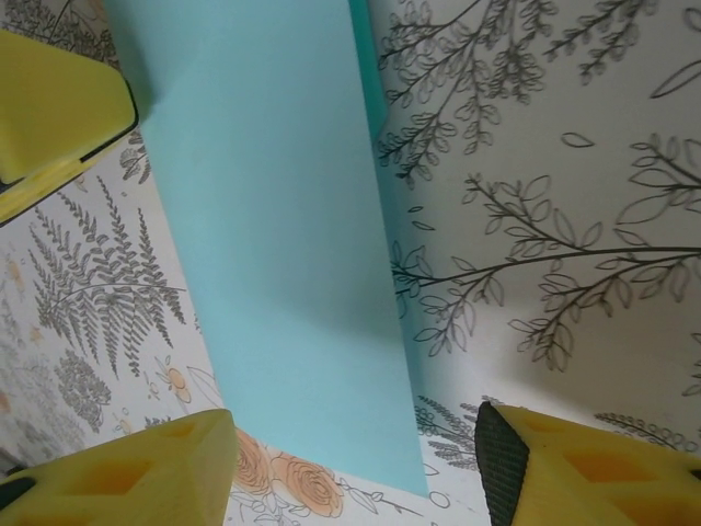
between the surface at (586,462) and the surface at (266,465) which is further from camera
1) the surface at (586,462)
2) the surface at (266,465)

2) the surface at (266,465)

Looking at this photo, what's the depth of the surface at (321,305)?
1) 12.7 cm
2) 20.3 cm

1) 12.7 cm

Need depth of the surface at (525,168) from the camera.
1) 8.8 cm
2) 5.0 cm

1) 8.8 cm

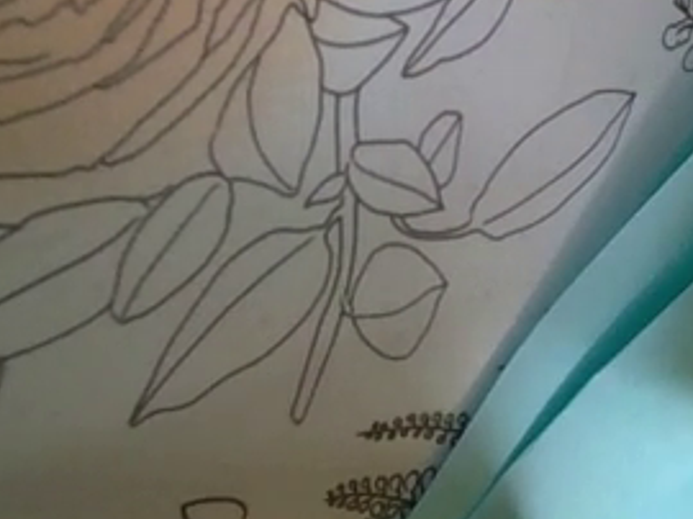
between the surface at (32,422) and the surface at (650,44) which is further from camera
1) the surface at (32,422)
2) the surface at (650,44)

2) the surface at (650,44)

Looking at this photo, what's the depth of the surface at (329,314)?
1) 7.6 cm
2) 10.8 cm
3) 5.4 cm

1) 7.6 cm

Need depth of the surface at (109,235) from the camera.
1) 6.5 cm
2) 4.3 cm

1) 6.5 cm

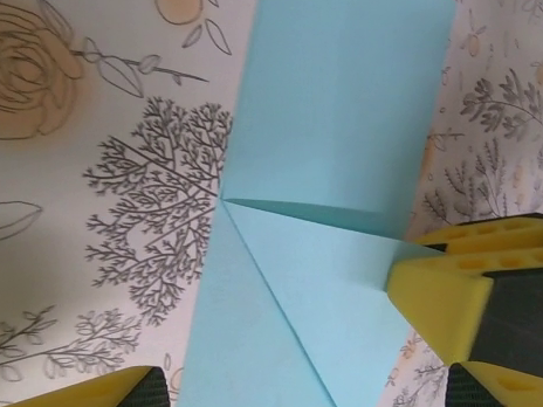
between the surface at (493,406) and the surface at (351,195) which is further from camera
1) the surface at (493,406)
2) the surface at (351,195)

2) the surface at (351,195)

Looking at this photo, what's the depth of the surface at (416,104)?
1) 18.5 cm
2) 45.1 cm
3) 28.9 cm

1) 18.5 cm

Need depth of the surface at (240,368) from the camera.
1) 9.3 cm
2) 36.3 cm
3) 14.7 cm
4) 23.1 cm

3) 14.7 cm

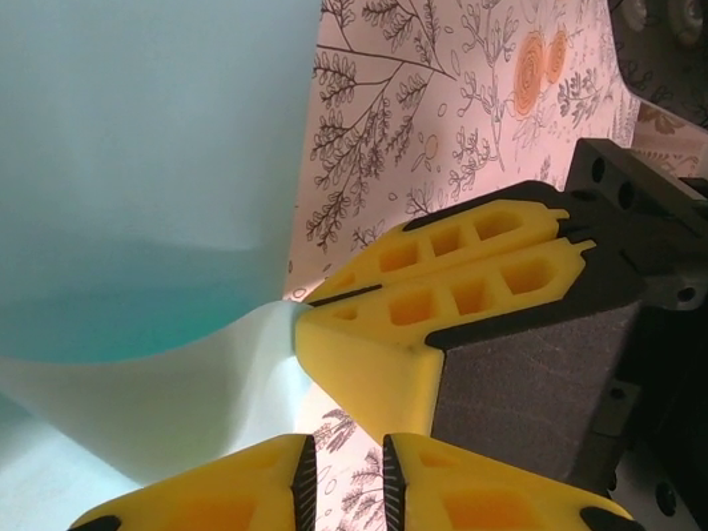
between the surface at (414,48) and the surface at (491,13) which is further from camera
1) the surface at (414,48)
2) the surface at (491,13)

2) the surface at (491,13)

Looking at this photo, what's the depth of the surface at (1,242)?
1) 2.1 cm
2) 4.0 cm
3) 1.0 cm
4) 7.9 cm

4) 7.9 cm

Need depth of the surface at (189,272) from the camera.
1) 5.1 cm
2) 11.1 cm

2) 11.1 cm

